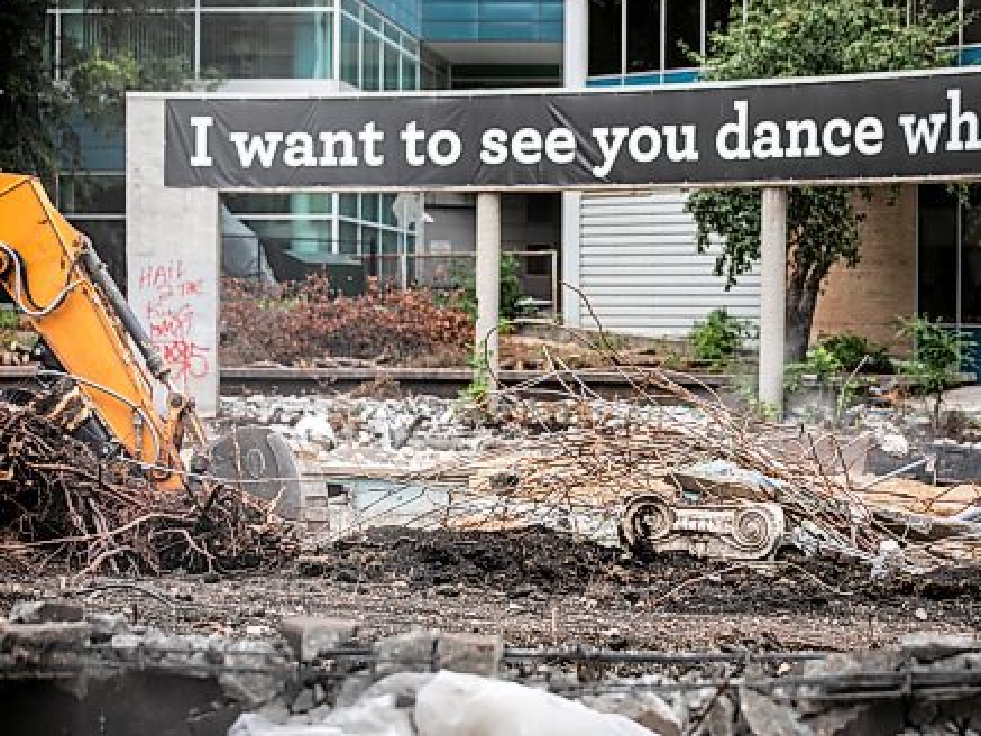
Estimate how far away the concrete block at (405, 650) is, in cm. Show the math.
Endpoints: (373, 650), (435, 648)
Actual size ~ 21.8 cm
Size in the image = sqrt((435 - 373)**2 + (650 - 648)**2) = 62 px
Focal length ~ 1600 px
Distance from the camera = focal length * actual size / size in the image = 1600 * 21.8 / 62 = 562.6 cm
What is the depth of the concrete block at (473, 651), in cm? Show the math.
Endpoints: (435, 650), (502, 656)
Actual size ~ 23.9 cm
Size in the image = sqrt((502 - 435)**2 + (656 - 650)**2) = 67 px
Distance from the camera = focal length * actual size / size in the image = 1600 * 23.9 / 67 = 570.7 cm
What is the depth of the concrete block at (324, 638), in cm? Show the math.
Endpoints: (280, 628), (358, 628)
Actual size ~ 28.0 cm
Size in the image = 358 - 280 = 78 px
Distance from the camera = focal length * actual size / size in the image = 1600 * 28.0 / 78 = 574.4 cm
